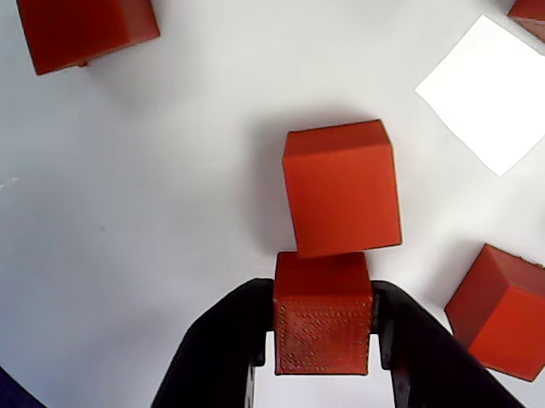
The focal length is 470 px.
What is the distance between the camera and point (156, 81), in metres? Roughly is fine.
0.11 m.
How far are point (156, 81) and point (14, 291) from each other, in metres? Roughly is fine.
0.09 m.
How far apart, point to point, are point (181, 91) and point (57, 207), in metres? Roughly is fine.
0.05 m.
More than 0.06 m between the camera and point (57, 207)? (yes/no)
Yes.
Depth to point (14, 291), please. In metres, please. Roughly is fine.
0.12 m.
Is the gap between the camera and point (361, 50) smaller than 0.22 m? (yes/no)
Yes.
